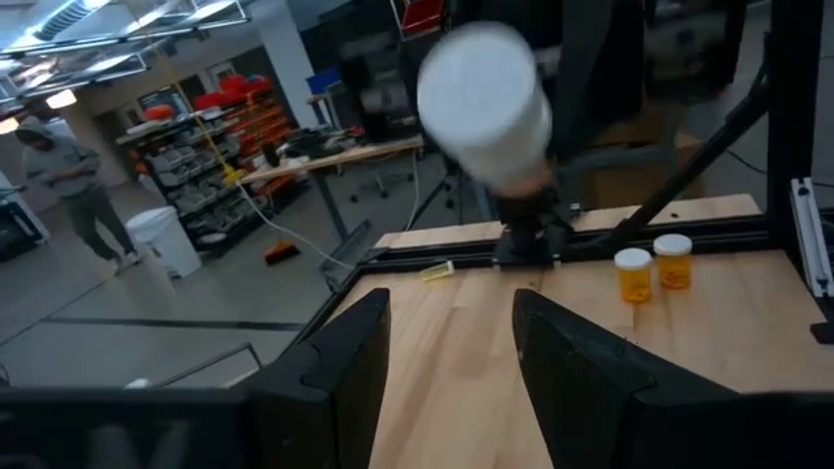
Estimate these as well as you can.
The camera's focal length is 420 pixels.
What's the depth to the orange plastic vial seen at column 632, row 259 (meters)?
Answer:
0.588 m
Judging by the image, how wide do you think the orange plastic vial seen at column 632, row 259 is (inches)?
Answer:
1.7 in
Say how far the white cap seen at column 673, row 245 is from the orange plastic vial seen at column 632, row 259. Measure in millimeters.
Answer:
59 mm
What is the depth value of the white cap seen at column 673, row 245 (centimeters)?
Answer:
58.3 cm
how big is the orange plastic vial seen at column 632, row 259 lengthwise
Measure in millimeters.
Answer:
78 mm
